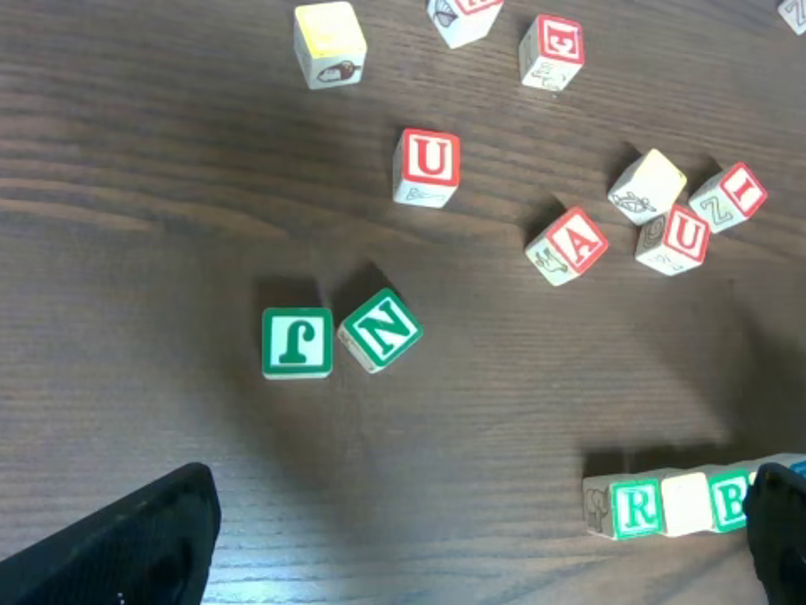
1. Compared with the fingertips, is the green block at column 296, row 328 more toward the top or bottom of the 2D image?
The green block at column 296, row 328 is nearer the top of the 2D image than the fingertips.
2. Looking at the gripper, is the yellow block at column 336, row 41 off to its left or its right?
From what I can see, left.
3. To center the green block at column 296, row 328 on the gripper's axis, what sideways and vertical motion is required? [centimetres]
In the end effector's frame, pointing the fingers straight at the green block at column 296, row 328 calls for a shift of 8.2cm to the left and 4.8cm down.
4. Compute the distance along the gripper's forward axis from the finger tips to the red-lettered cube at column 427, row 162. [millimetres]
Around 219mm to go.
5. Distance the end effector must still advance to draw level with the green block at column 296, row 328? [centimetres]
14.7cm in the pointing direction.
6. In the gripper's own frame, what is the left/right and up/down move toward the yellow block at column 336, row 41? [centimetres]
Move the gripper 7.3cm to the left and 7.0cm up.
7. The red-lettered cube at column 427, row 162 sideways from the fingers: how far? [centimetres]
Close to 2.6cm to the left.
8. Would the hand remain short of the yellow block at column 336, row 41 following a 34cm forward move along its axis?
no
